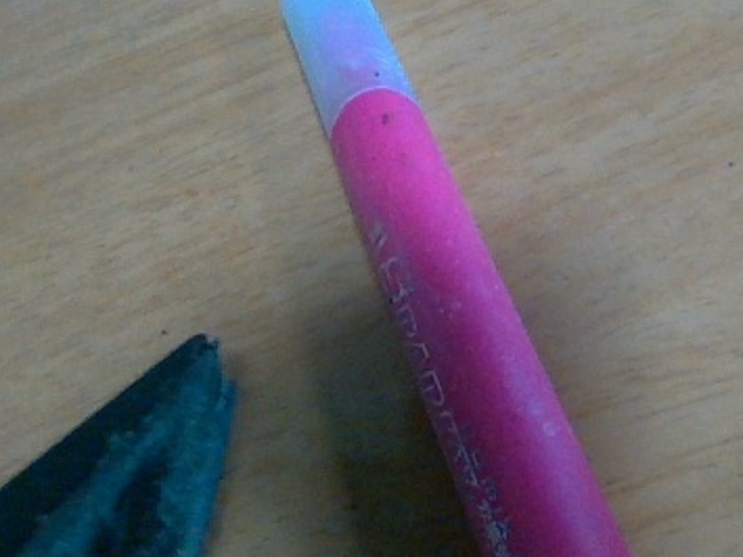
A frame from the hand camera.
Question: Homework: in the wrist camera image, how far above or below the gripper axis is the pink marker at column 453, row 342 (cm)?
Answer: up 0.5

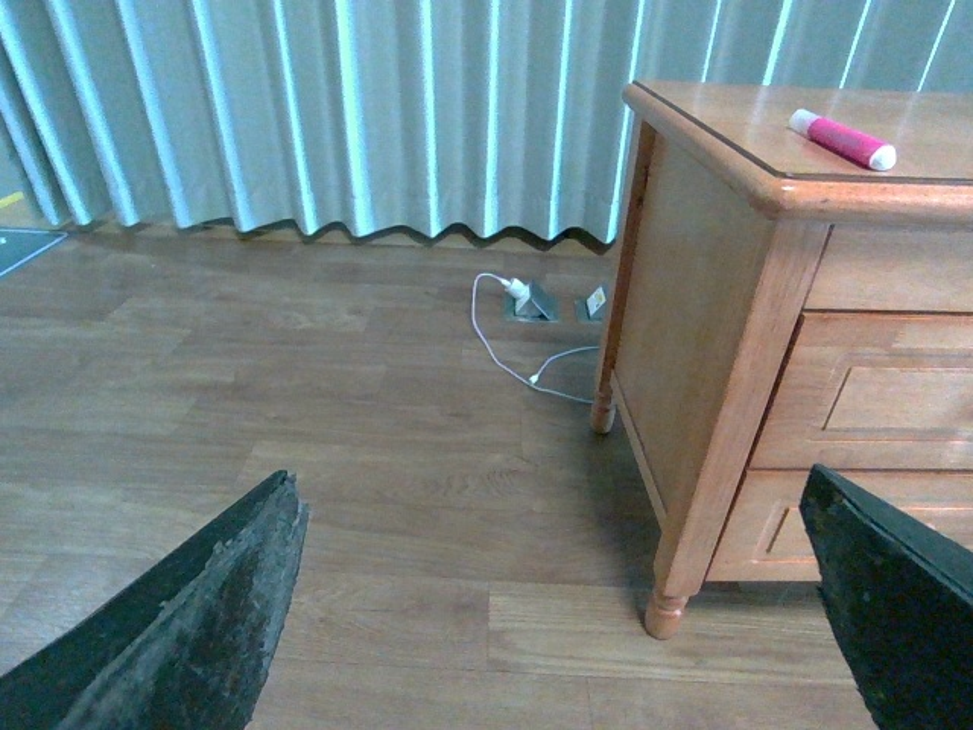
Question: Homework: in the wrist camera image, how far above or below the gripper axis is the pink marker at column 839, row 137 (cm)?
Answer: up 0.3

